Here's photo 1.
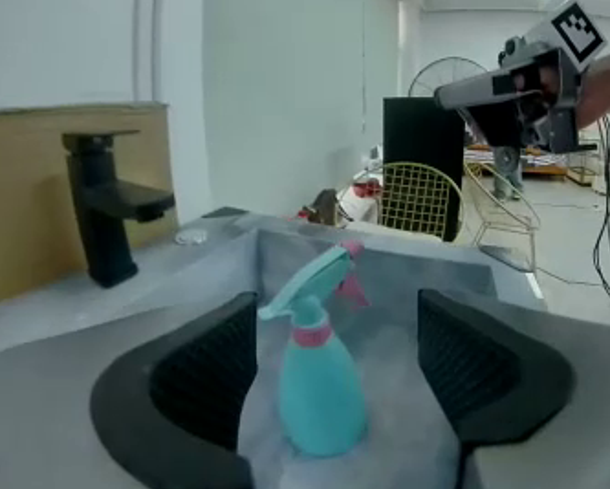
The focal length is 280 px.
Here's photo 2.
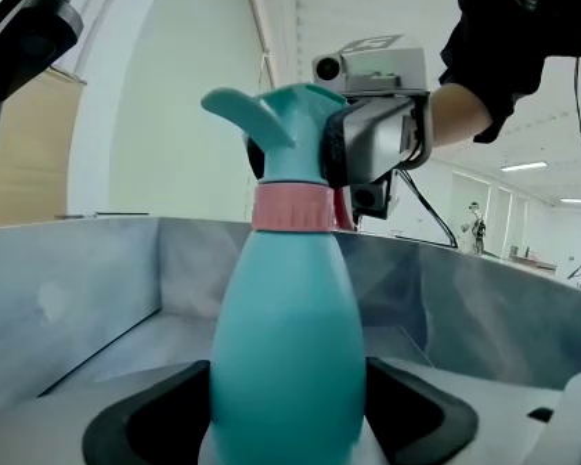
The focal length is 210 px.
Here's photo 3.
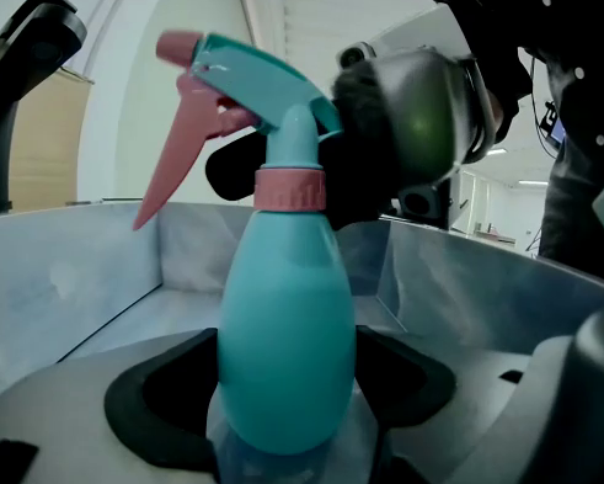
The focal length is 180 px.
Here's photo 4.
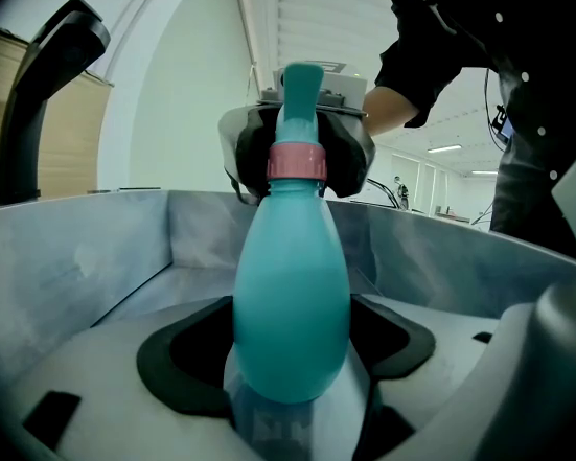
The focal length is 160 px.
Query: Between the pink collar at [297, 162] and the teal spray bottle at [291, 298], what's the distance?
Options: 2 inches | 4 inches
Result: 2 inches
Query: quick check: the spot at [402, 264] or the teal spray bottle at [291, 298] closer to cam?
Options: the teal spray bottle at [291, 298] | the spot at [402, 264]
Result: the teal spray bottle at [291, 298]
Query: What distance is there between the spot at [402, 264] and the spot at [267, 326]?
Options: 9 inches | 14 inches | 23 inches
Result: 9 inches
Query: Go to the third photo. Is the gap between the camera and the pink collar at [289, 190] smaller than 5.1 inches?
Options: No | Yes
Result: Yes
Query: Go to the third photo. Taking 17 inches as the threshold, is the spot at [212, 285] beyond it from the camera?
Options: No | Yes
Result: No
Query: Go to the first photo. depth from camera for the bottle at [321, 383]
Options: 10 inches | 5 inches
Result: 10 inches
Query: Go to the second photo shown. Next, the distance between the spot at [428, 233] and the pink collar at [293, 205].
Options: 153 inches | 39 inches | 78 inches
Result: 153 inches
